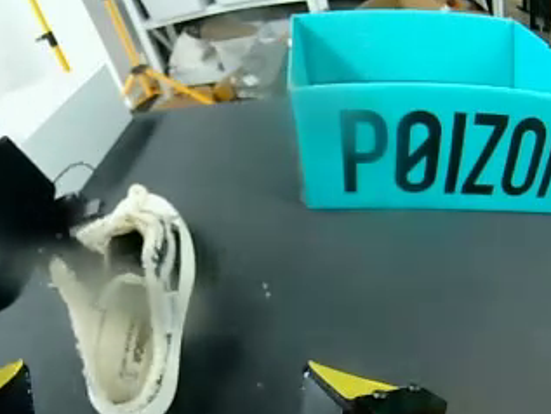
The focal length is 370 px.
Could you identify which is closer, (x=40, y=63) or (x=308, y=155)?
(x=308, y=155)

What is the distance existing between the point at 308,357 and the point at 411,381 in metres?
0.096

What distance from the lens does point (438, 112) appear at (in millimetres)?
329

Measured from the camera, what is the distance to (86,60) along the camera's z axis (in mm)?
2007

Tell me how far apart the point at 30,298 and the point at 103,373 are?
22.0 centimetres

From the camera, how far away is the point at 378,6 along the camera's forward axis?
1548mm

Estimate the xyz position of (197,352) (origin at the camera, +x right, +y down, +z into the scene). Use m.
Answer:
(-0.069, 0.135, 0.319)

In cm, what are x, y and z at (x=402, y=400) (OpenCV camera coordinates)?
(3.3, 4.3, 7.5)

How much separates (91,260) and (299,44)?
0.423 meters

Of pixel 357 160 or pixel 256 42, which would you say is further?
pixel 256 42

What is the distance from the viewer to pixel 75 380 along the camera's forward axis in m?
0.301

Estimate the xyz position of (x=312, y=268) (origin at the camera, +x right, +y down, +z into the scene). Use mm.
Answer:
(39, 62, 377)

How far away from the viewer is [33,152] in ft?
1.465

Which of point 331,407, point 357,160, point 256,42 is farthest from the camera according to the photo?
point 256,42

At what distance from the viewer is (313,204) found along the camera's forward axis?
0.436 metres

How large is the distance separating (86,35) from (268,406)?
2370 mm

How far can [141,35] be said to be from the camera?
2.243 m

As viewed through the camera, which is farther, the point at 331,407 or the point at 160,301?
the point at 160,301

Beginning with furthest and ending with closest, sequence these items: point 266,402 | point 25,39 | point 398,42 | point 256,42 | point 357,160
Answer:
point 256,42
point 25,39
point 398,42
point 357,160
point 266,402

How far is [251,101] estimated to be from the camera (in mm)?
669

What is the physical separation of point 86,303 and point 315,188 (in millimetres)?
272

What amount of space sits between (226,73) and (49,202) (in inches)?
93.98

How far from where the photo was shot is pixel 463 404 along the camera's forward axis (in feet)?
0.823
